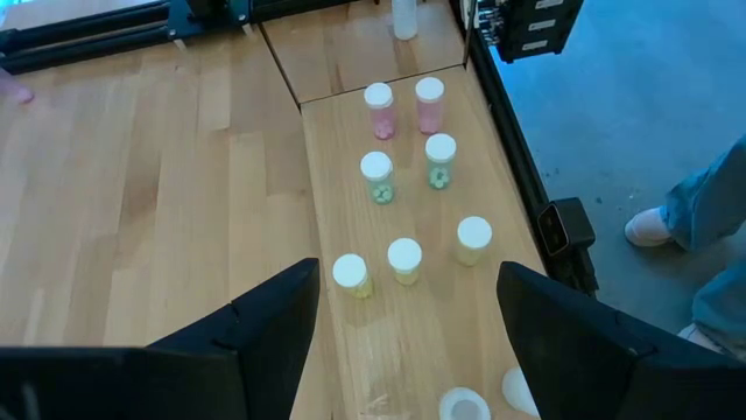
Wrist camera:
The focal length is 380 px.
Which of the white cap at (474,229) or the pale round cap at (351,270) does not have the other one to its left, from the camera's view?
the pale round cap
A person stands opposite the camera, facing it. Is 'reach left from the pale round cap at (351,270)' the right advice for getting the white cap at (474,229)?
yes
